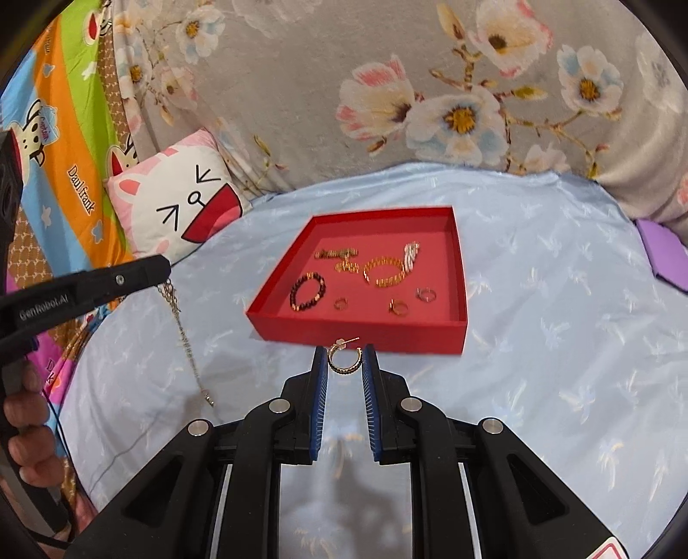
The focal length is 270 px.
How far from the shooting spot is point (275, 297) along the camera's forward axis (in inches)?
14.01

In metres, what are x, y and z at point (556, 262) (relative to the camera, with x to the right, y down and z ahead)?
(0.312, -0.040, 0.302)

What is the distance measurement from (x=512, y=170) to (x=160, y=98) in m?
0.985

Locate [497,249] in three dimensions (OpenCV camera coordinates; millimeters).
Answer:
(224, -59, 346)

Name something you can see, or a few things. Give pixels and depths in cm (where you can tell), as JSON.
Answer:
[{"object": "red tray", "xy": [456, 268]}, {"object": "chain", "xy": [183, 331]}, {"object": "cat-face pillow", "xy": [181, 202], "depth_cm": 55.2}, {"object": "dark bead bracelet", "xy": [308, 290]}, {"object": "gold bracelet", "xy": [384, 272]}, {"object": "gold hoop earring", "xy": [343, 360]}]

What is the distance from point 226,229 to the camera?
24.50 inches

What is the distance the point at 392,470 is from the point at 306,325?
16.8 cm

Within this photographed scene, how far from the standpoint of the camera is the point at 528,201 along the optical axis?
39.0cm

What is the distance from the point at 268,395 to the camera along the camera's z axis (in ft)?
0.873

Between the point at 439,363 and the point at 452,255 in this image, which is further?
the point at 452,255

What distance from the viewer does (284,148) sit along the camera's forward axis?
594mm

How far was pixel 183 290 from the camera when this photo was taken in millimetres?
481

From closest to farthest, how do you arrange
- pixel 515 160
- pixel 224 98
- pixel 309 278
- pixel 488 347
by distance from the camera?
pixel 488 347 < pixel 309 278 < pixel 515 160 < pixel 224 98

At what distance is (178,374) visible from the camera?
0.310m

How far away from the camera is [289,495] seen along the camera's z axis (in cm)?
17.9

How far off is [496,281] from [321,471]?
0.979 feet

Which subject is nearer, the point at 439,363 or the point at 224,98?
the point at 439,363

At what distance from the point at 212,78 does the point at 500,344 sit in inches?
31.06
